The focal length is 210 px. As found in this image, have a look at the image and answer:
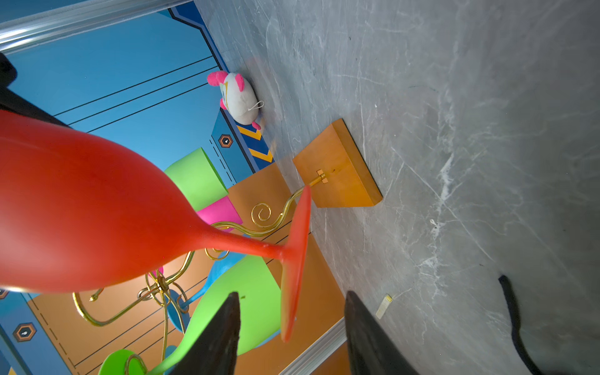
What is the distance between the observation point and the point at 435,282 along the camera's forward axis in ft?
0.916

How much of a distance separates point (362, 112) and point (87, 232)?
0.255 m

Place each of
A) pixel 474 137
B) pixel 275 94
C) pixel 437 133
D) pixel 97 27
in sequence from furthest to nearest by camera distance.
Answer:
1. pixel 97 27
2. pixel 275 94
3. pixel 437 133
4. pixel 474 137

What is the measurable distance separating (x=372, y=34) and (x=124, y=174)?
0.219 m

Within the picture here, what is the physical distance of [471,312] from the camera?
24.8 centimetres

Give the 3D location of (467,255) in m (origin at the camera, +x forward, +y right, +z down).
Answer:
(0.216, 0.179, 0.069)

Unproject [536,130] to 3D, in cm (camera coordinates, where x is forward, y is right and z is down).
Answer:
(13.1, 15.1, -3.1)

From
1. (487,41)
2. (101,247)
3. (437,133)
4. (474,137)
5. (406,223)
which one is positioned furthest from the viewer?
(406,223)

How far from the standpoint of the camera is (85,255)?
0.296 ft

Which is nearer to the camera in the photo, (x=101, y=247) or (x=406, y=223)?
(x=101, y=247)

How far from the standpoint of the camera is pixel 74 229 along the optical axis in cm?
8.8

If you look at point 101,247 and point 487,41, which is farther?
point 487,41

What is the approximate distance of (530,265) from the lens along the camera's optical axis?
0.555 feet

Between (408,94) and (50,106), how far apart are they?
2.907ft

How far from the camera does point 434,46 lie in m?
0.156

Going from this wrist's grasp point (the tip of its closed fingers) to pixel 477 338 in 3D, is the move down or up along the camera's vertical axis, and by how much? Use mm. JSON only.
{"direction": "down", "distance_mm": 127}

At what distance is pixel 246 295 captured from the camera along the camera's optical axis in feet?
0.671

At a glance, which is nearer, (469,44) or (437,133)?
(469,44)

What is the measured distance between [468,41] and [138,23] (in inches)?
34.67

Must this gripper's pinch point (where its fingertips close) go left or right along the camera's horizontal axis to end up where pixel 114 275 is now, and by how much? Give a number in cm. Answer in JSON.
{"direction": "left", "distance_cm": 8.3}

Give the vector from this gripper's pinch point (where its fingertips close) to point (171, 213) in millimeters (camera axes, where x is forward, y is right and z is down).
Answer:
(14, -61, -37)

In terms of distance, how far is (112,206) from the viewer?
9.4 centimetres

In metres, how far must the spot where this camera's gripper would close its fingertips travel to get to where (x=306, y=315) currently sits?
0.767

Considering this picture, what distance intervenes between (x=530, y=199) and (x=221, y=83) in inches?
24.20

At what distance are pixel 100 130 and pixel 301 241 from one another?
78.9 centimetres

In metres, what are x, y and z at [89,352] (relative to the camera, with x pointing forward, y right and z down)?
(0.580, -0.561, 0.436)

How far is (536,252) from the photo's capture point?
0.530ft
